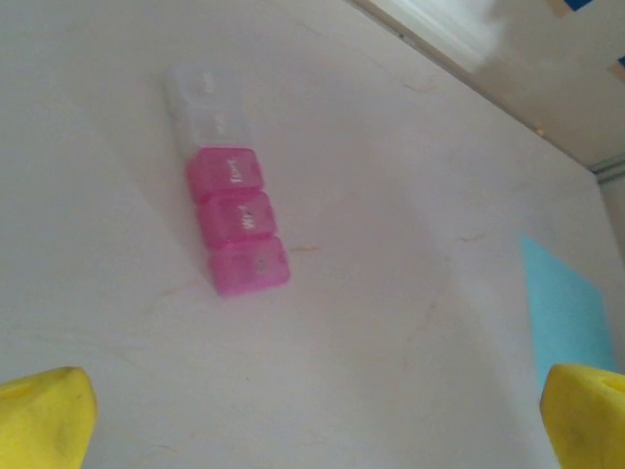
What depth would a depth sensor at the camera report for the spot at pixel <87, 304>?
Answer: Roughly 20.8 centimetres.
What's the distance from my viewpoint to the pink pillbox at <229, 217>?
Answer: Roughly 24.7 centimetres.
Report the depth value at the spot at pixel <381, 289>.
Answer: Roughly 33.9 centimetres.
Compute the depth of the spot at pixel <54, 153> in camera coordinates.
Answer: Roughly 22.0 centimetres.
So how far away from us is the spot at pixel <173, 9> in this picture?
Answer: Roughly 29.8 centimetres.
